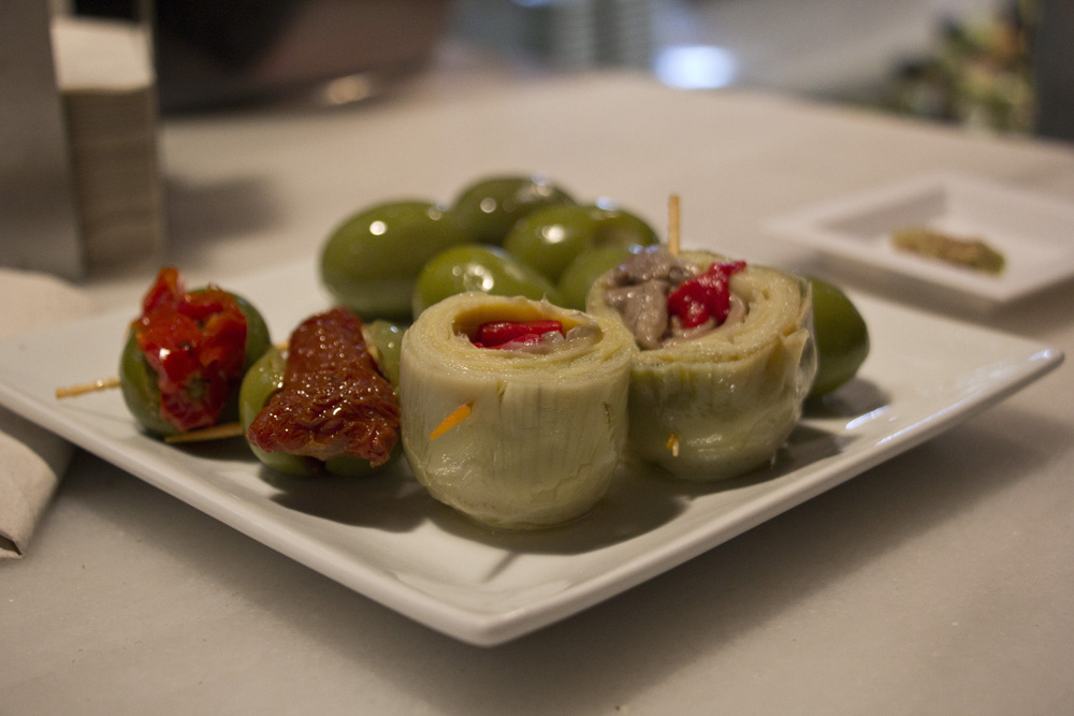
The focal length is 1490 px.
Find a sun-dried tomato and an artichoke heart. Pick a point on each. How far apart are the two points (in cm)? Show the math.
Sun-dried tomato: pixel (192, 348), depth ≈ 27.3 cm
Artichoke heart: pixel (513, 412), depth ≈ 24.1 cm
Difference across the image ≈ 6.1 cm
Depth difference = 27.3 − 24.1 = 3.2 cm
Distance = √(difference across the image² + depth difference²) = √(6.1² + 3.2²) = 6.9 cm
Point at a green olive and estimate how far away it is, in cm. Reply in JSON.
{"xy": [572, 235], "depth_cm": 33.2}
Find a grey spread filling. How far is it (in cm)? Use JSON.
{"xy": [652, 300], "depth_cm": 26.9}
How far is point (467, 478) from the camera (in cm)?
24.7
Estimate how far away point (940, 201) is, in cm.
43.9
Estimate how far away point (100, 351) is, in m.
0.313
